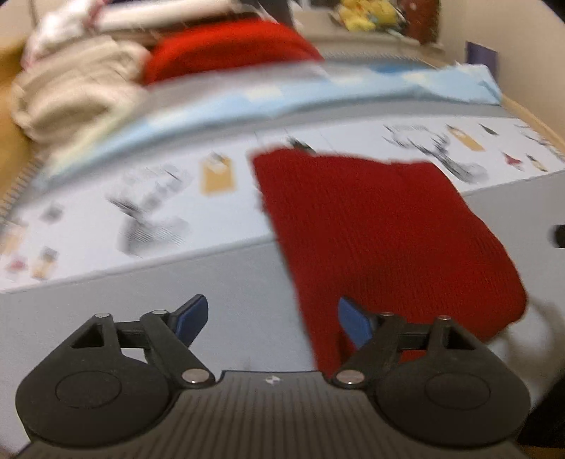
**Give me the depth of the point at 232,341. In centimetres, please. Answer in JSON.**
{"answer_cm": 27.1}

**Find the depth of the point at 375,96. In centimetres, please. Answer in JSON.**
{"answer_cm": 67.2}

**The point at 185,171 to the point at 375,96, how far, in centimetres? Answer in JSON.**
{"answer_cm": 58.9}

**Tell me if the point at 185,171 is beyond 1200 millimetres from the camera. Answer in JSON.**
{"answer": false}

